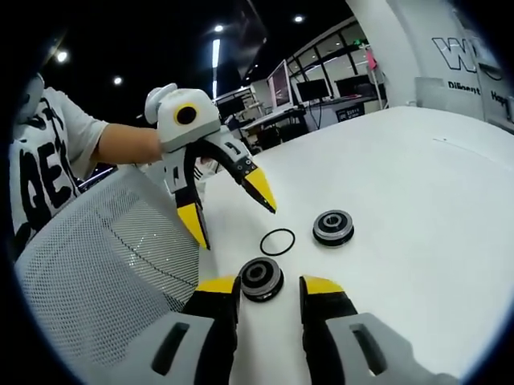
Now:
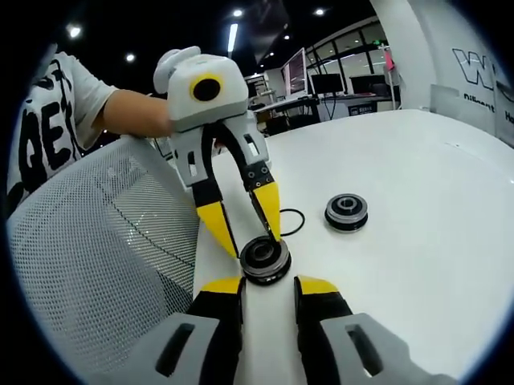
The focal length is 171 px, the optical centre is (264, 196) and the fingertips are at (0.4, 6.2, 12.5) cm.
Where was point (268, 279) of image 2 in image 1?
[264, 297]
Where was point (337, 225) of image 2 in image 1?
[325, 242]
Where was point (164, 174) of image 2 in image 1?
[158, 200]
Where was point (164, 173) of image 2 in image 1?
[158, 199]
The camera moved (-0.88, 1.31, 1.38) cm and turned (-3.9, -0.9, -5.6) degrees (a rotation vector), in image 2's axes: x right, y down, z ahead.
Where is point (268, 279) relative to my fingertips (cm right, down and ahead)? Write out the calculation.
Same point in image 1: (264, 297)
Lens distortion: too large to triangulate
Depth ≈ 12.1 cm
Right of the camera ≈ 0.3 cm
Down from the camera ≈ 6.4 cm
From the fingertips = (right, down, depth) - fingertips = (0.3, 6.4, 12.1) - (0.4, 6.2, 12.5) = (-0.1, 0.2, -0.4) cm
Between the fingers? yes
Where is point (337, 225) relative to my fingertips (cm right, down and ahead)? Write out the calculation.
Same point in image 1: (325, 242)
Lens distortion: too large to triangulate
Depth ≈ 14.6 cm
Right of the camera ≈ 6.7 cm
Down from the camera ≈ 2.7 cm
From the fingertips = (right, down, depth) - fingertips = (6.7, 2.7, 14.6) - (0.4, 6.2, 12.5) = (6.3, -3.5, 2.1) cm
Between the fingers? no
